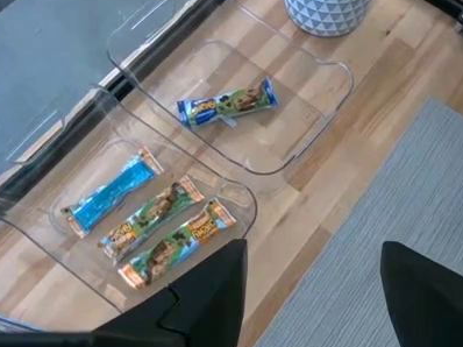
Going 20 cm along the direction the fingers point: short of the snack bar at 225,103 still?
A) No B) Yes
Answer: B
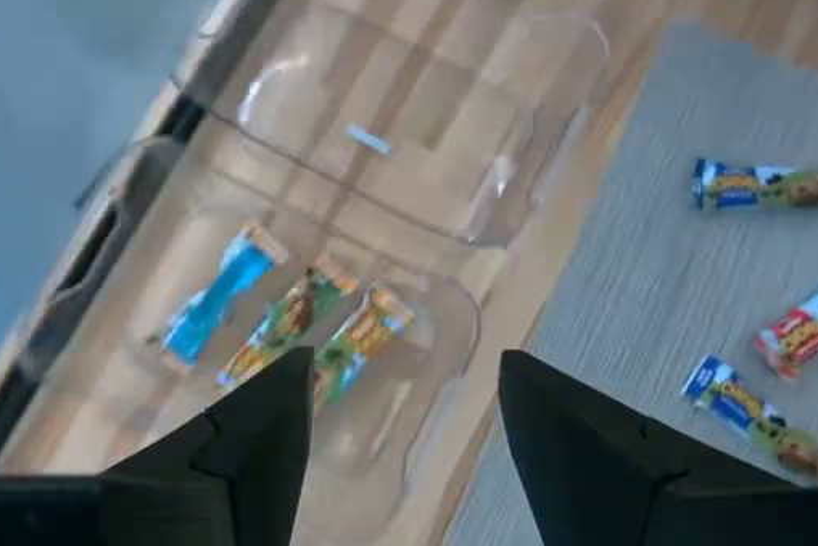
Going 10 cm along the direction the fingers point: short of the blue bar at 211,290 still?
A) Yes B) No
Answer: A
